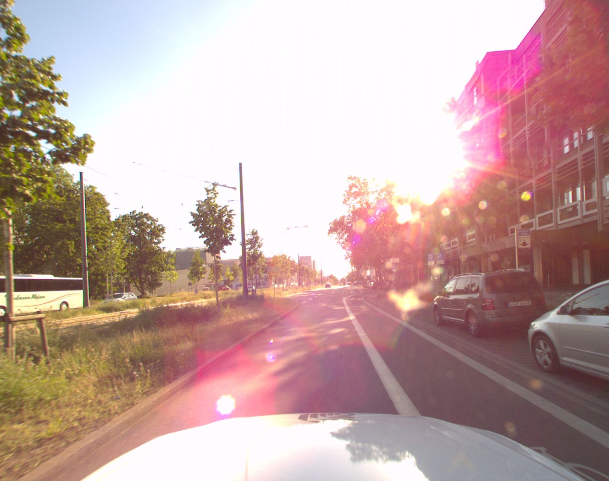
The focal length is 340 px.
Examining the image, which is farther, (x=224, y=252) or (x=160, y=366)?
(x=224, y=252)

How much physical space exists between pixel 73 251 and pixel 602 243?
1904 inches

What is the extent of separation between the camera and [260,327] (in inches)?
456

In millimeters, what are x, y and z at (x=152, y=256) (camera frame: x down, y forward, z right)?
(3127, 62595, -26936)

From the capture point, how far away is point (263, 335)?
10.2 m

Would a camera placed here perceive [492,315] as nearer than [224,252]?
Yes

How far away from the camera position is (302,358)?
269 inches

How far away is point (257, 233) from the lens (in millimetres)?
27310

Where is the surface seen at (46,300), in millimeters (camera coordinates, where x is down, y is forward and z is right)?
(5375, 31076, -22615)

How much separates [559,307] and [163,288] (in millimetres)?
82722

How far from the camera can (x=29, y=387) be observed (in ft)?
13.8

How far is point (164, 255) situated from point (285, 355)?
2459 inches

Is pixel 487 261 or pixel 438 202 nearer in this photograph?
pixel 438 202

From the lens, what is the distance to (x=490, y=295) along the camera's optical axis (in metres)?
8.14

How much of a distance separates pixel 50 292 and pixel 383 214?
132 ft

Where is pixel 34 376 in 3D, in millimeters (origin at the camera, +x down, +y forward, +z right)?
(1744, 4455, -3482)

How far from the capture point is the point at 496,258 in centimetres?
2935

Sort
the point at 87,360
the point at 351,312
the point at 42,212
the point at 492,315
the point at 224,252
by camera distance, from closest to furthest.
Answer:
the point at 87,360 < the point at 492,315 < the point at 224,252 < the point at 351,312 < the point at 42,212

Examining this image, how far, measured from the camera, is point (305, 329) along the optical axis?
1145 centimetres

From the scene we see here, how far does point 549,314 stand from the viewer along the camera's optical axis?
17.2 ft

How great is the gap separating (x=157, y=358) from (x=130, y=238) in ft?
213

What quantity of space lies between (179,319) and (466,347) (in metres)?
10.5

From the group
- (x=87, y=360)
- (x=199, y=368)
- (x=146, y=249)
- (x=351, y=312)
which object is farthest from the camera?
(x=146, y=249)
